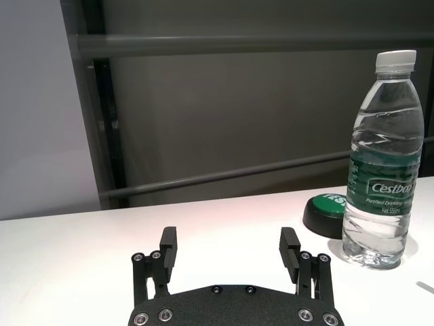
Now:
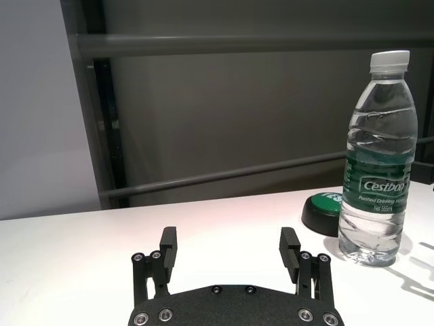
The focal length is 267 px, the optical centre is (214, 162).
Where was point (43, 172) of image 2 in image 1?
[42, 173]
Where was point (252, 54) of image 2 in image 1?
[253, 54]
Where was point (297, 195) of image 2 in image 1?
[298, 195]
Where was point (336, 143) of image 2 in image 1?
[338, 143]
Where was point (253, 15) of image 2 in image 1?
[254, 14]
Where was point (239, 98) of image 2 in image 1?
[240, 98]
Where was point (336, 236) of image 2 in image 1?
[340, 238]
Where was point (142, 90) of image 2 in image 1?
[142, 90]
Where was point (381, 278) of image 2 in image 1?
[386, 280]
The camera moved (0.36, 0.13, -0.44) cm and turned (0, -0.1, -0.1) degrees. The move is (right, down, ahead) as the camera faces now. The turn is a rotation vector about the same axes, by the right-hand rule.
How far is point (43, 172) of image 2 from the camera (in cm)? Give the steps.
Same point in image 1: (42, 173)
Lens distortion: small
With the camera's turn undone = (42, 173) rotated by (0, 0.1, 0.1) degrees = (43, 173)
Disparity in y = 173 - 172 = 1 px, too small to triangulate
Depth by eye ≈ 46.2 cm
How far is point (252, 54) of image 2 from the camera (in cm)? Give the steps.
Same point in image 1: (253, 54)
Lens distortion: small
With the camera's turn undone = (253, 54) rotated by (0, 0.1, 0.1) degrees = (254, 54)
Disparity in x = 254 - 252 = 2 px, too small to triangulate
Depth by eye ≈ 85.9 cm
